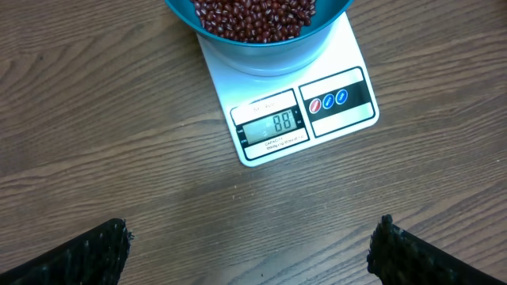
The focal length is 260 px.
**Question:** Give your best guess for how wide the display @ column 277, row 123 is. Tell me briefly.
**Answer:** The display @ column 277, row 123 measures 2.0 centimetres across.

